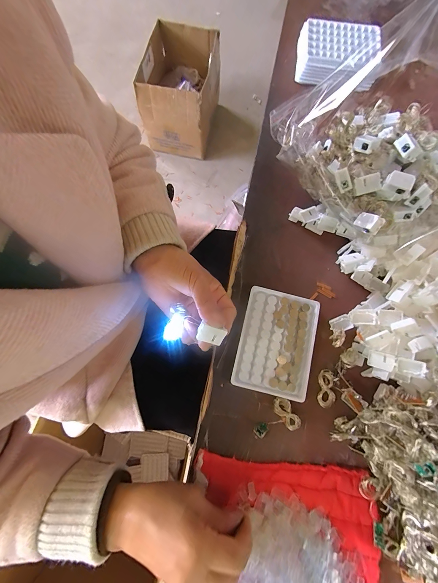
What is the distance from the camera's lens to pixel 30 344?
180mm

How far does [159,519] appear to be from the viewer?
0.726 ft

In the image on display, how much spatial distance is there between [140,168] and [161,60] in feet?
4.198

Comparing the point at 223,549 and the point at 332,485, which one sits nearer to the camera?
the point at 223,549

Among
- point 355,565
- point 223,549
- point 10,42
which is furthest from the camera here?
point 355,565

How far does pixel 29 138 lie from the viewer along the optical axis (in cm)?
17.4

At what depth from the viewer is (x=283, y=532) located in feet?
0.894

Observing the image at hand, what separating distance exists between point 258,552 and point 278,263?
34.4 cm

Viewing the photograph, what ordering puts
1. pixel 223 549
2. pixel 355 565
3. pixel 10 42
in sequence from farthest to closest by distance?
1. pixel 355 565
2. pixel 223 549
3. pixel 10 42

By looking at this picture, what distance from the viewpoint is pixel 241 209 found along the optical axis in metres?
0.390

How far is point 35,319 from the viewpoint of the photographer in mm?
177

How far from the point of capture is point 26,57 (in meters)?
0.166

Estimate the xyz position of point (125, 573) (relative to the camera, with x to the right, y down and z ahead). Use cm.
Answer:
(-24.8, 74.9, 64.4)

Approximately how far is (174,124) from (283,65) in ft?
2.432

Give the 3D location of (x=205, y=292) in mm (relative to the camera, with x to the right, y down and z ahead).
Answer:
(-14, 1, 256)

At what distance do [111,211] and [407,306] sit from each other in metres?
0.353

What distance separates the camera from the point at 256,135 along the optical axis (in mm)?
1236

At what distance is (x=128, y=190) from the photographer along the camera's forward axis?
11.71 inches

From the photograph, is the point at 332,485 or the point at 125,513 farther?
the point at 332,485

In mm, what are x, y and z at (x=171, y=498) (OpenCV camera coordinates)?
(-45, 200, 234)

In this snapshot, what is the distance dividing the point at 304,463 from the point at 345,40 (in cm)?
64.6

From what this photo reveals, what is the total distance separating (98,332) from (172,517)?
7.21 inches

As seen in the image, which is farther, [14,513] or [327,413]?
[327,413]
